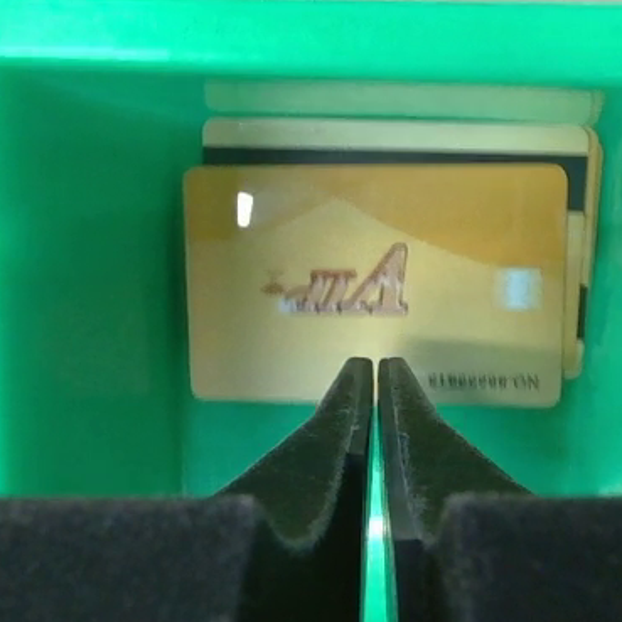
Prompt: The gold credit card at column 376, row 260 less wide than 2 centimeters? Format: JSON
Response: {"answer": false}

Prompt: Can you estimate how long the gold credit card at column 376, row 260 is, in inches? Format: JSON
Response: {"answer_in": 3.3}

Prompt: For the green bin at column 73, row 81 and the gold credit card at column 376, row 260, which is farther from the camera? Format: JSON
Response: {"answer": "gold credit card"}

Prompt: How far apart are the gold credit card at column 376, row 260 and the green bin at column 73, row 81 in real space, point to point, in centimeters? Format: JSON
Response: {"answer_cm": 7.4}

